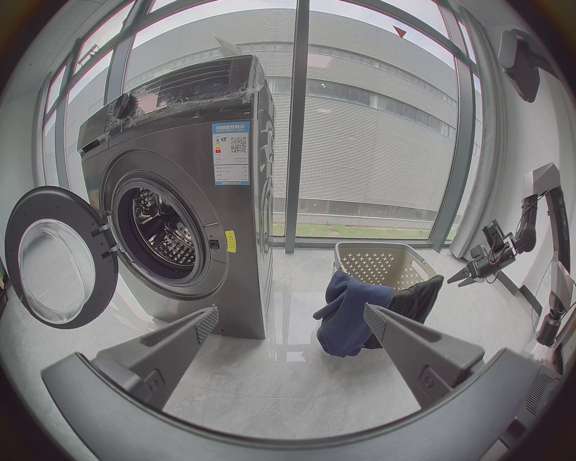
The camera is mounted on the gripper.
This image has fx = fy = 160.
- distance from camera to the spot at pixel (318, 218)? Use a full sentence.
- Looking through the camera, the spot at pixel (318, 218) is about 1.178 m away.
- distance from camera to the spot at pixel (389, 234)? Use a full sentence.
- Looking through the camera, the spot at pixel (389, 234) is about 1.262 m away.
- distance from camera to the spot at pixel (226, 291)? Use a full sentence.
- Looking through the camera, the spot at pixel (226, 291) is about 0.401 m away.
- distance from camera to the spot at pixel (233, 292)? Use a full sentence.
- Looking through the camera, the spot at pixel (233, 292) is about 0.401 m away.
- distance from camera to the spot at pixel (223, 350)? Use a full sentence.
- Looking through the camera, the spot at pixel (223, 350) is about 0.495 m away.
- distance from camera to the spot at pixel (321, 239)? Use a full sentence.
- Looking through the camera, the spot at pixel (321, 239) is about 1.219 m away.
